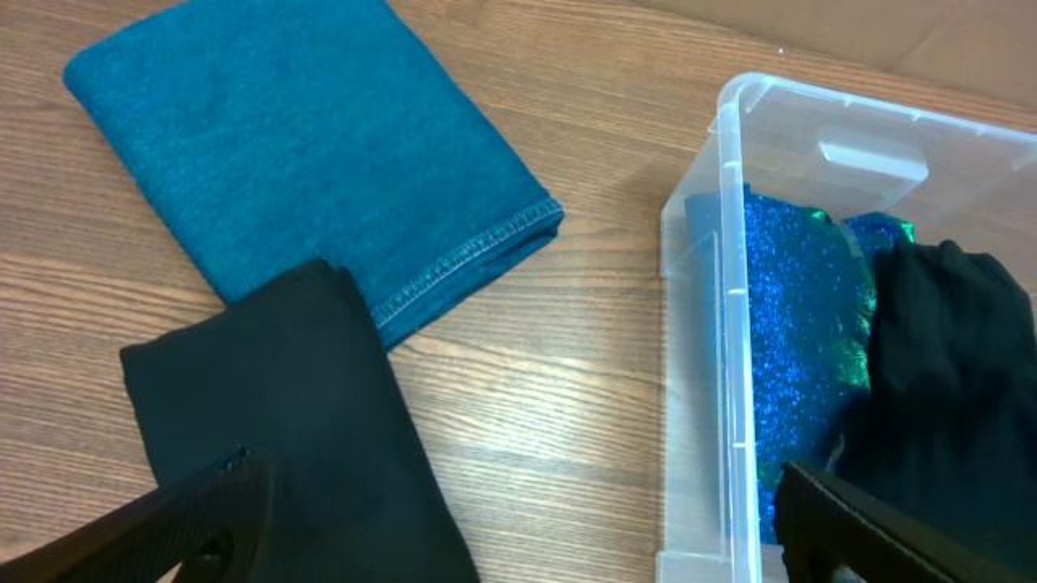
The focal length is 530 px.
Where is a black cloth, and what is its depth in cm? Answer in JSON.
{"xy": [268, 379], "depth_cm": 28.2}
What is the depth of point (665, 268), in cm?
42.4
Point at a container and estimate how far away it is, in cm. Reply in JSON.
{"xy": [851, 154], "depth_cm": 38.1}
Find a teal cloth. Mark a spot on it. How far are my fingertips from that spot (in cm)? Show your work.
Where the fingertips would meet: pixel (515, 478), depth ~ 9.5 cm
Teal cloth: pixel (308, 146), depth ~ 35.7 cm
Ahead = object depth - fingertip depth = 35.7 - 9.5 = 26.2 cm
Right of the fingertips ~ -14.4 cm
Down from the fingertips ~ -13.3 cm
Distance = sqrt(ahead**2 + right**2 + down**2) = sqrt(26.2**2 + (-14.4)**2 + (-13.3)**2) = 32.7 cm
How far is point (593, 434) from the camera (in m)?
0.38
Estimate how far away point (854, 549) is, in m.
0.07
